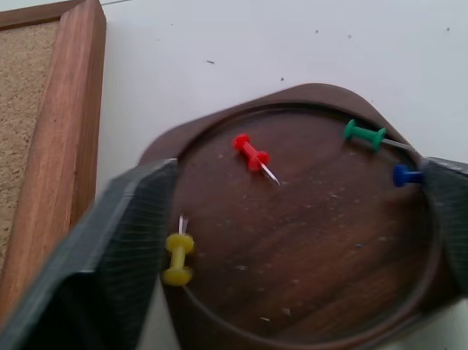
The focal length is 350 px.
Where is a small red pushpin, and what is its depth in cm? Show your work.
Location: (259, 159)
Opposite edges: (235, 138), (280, 184)
Size in the image = √((280 - 235)² + (184 - 138)²) = 64 px
Real size ≈ 2.4 cm
Distance from the camera = focal length · real size / size in the image = 350 · 2.4 / 64 = 13.1 cm
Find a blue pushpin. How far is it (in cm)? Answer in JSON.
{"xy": [404, 177], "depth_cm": 11.1}
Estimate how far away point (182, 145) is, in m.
0.131
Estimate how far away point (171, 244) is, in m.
0.100
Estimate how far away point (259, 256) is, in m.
0.103
